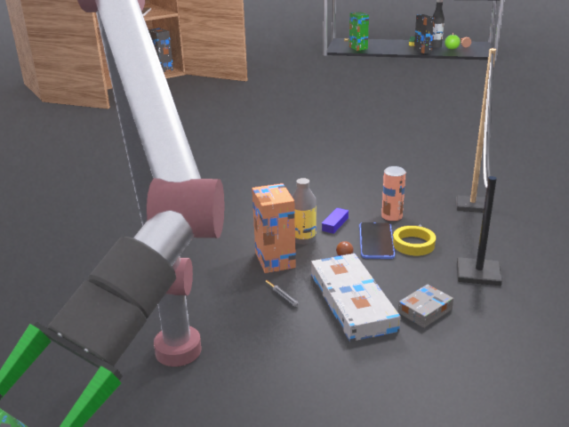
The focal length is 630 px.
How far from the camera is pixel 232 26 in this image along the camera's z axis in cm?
263.9

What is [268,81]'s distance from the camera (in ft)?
8.951

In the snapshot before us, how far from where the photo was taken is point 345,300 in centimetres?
125.8

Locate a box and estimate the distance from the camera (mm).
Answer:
(355, 297), 1265 mm

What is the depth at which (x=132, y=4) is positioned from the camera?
77.4 centimetres

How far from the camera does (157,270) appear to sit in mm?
627

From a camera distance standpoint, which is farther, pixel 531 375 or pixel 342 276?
pixel 342 276

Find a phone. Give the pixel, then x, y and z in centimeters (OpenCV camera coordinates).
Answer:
[376,240], at (22.1, 6.5, 151.4)

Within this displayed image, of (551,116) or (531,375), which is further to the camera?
(551,116)

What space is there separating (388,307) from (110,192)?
36.67 inches

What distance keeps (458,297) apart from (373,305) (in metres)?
0.204

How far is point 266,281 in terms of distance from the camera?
1.376m

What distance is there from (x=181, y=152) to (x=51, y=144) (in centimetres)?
160.1

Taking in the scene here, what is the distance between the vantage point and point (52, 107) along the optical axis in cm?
248.7

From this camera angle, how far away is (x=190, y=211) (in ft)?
2.162

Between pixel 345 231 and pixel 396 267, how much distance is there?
0.194 meters

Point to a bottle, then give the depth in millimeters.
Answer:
(305, 213), 1482 millimeters

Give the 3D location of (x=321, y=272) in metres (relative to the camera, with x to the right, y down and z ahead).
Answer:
(0.079, 0.126, 1.346)

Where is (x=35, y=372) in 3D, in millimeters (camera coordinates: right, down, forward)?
(-453, 288, 1151)

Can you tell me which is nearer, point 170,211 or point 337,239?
point 170,211
